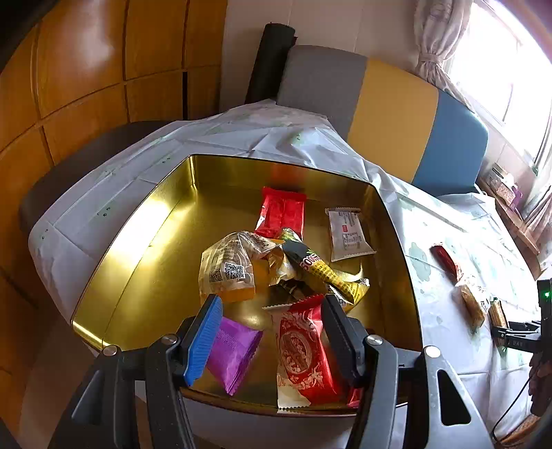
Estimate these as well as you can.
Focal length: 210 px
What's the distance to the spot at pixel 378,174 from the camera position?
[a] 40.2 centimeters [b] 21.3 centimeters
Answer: a
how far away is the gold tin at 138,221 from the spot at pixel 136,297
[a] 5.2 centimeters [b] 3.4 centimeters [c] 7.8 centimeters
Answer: c
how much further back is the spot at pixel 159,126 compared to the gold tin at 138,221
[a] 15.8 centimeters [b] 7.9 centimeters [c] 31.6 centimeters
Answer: c
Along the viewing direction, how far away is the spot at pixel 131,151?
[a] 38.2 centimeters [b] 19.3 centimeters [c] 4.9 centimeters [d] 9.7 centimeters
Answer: a
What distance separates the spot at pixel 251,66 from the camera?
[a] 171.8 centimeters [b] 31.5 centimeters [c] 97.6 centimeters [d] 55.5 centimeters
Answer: c
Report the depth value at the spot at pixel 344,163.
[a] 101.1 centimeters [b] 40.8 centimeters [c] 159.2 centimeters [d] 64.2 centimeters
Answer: b
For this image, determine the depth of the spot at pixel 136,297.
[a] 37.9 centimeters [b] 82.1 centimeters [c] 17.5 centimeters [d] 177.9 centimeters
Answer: c
